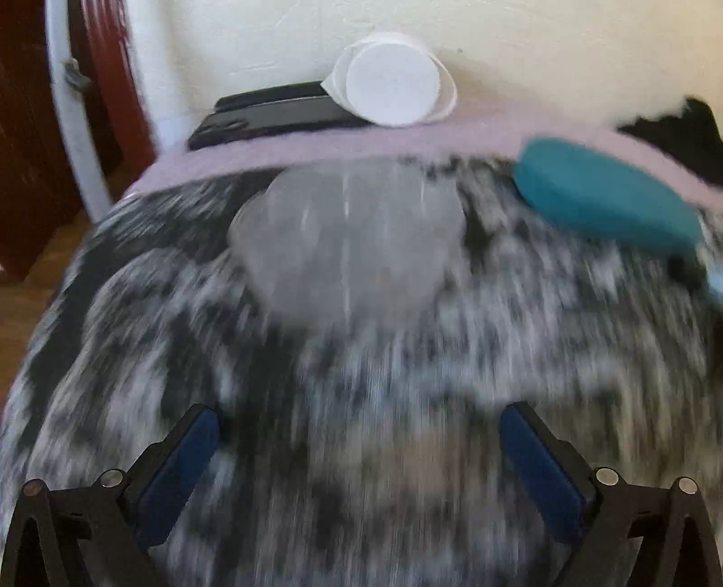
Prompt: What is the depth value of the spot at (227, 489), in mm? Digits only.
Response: 86

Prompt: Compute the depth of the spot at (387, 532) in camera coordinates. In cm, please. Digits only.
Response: 7.8

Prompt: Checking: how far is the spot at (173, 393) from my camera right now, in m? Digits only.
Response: 0.110

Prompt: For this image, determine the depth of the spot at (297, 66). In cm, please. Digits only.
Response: 30.9

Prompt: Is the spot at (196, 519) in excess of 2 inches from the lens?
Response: Yes

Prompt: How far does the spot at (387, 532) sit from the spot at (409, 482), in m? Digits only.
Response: 0.022

